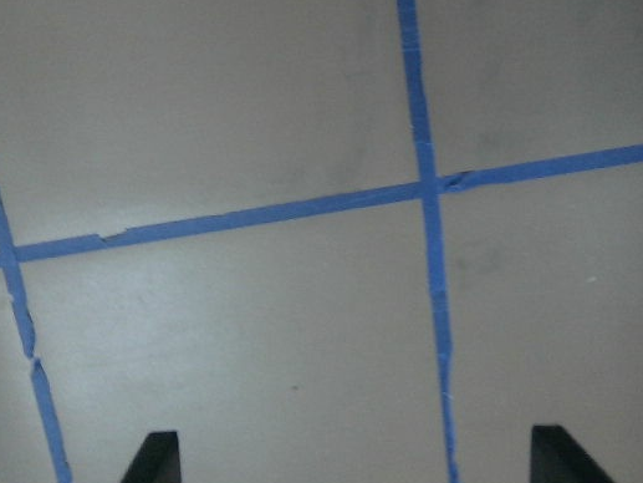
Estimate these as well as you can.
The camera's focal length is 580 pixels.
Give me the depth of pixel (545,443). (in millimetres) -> 138
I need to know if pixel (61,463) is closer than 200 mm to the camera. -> nope
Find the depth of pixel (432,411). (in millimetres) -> 361
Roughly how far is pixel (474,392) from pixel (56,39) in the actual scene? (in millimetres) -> 315
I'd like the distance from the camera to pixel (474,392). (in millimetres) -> 359
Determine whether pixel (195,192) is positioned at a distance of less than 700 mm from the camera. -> yep
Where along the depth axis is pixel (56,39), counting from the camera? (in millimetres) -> 305
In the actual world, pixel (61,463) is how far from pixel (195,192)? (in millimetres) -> 191
